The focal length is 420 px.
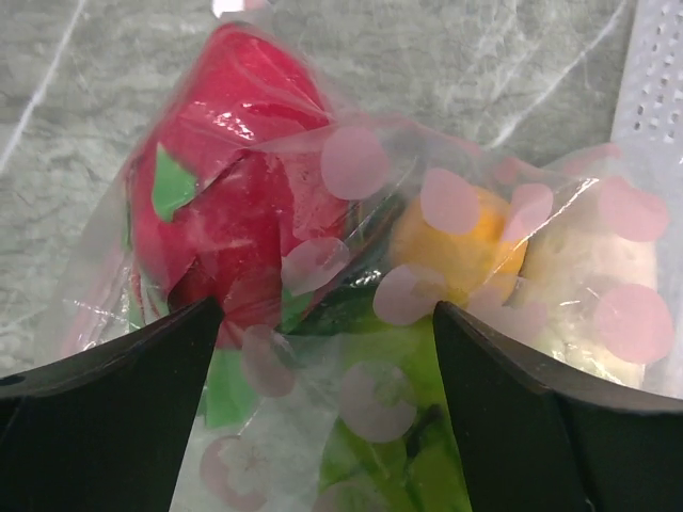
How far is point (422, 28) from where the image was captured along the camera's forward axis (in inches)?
9.03

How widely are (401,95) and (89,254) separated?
187 mm

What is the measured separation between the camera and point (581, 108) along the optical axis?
0.840ft

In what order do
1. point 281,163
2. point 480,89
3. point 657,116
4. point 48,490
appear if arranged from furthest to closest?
1. point 657,116
2. point 480,89
3. point 281,163
4. point 48,490

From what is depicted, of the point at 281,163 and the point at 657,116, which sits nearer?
the point at 281,163

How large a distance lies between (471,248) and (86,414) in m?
0.119

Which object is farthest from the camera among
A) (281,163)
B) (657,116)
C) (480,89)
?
(657,116)

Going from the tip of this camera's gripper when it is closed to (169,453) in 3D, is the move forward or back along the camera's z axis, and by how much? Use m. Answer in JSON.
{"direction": "back", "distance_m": 0.037}

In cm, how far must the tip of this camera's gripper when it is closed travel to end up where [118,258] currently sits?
12.8

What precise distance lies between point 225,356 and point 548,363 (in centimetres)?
11.2

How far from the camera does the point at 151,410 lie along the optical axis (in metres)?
0.101

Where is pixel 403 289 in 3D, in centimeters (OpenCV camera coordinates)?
(2.2, 1.1, 14.3)

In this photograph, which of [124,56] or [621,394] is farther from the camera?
[124,56]

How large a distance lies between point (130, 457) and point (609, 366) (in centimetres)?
14.9

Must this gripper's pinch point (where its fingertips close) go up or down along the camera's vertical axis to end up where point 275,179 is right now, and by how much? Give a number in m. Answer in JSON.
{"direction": "up", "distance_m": 0.044}

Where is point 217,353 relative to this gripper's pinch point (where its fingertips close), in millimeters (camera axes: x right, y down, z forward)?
(-41, 18, 8)

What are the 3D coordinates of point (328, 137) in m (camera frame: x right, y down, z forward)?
(-0.004, -0.041, 0.140)

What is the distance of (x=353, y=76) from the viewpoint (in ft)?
0.741

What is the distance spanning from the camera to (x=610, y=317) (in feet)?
0.475

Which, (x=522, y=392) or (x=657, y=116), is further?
(x=657, y=116)

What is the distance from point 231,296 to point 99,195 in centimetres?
11.4

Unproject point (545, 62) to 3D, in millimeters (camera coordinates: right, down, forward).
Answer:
(123, -117, 247)

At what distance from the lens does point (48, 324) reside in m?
0.213

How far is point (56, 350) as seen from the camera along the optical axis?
21.6 centimetres

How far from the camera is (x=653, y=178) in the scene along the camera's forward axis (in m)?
0.270

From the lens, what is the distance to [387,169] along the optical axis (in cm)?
14.3

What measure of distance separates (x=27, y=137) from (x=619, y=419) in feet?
0.820
